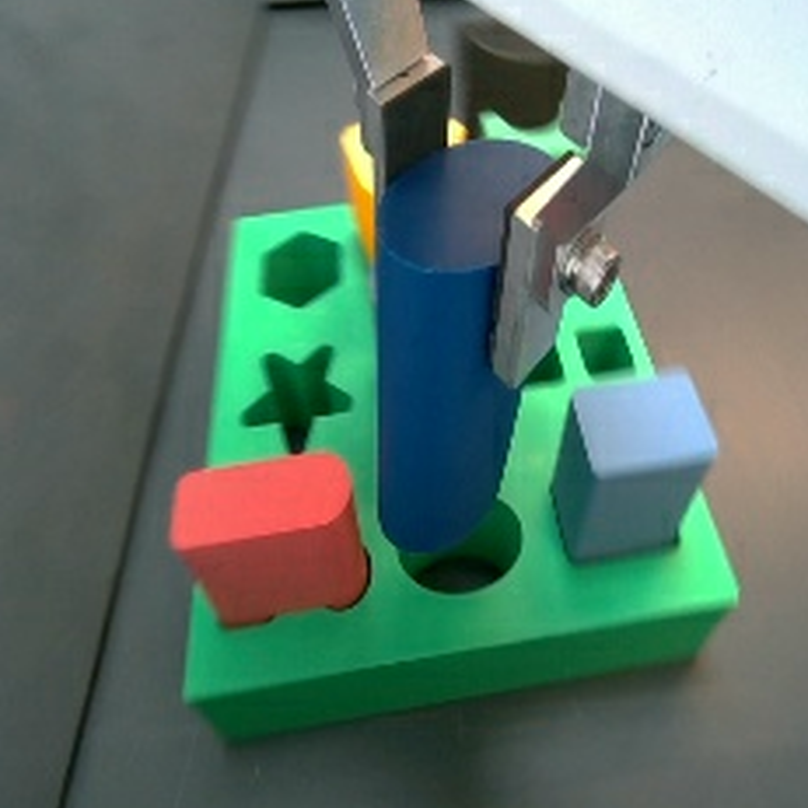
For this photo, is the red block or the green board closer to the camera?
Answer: the red block
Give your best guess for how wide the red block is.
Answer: 0.063 metres
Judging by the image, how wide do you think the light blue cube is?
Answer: 0.064 metres
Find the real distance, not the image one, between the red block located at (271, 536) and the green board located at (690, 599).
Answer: 0.171 metres
